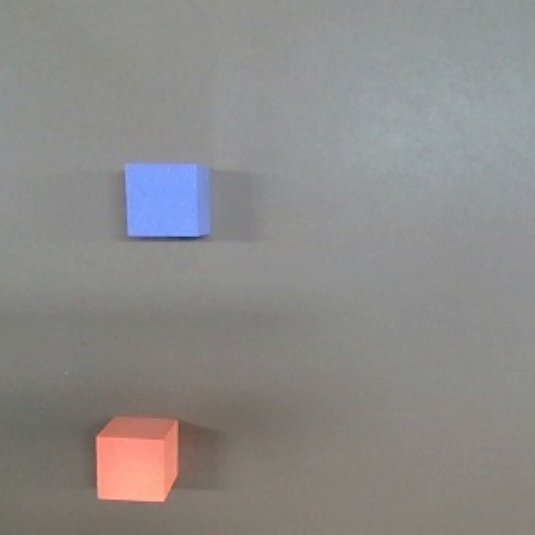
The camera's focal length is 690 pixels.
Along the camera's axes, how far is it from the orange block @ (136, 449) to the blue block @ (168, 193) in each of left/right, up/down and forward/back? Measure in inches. 1.5 right; 8.7 up; 1.7 back
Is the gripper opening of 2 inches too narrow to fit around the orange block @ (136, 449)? Yes.
